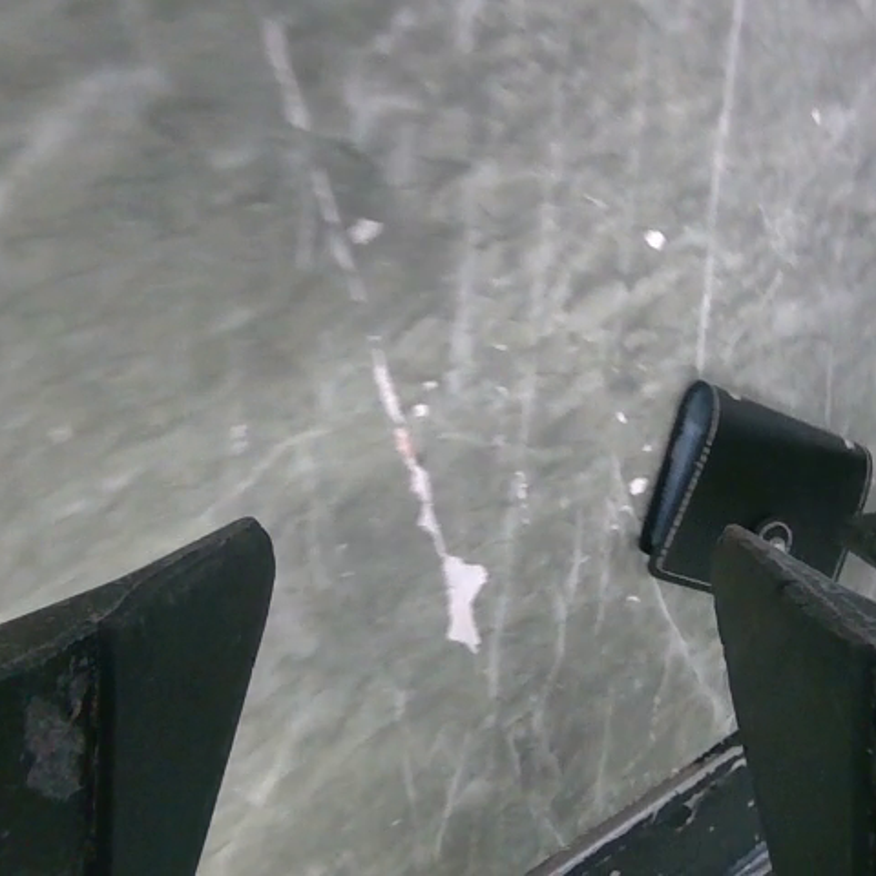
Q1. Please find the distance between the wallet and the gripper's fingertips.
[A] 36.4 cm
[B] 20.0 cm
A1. B

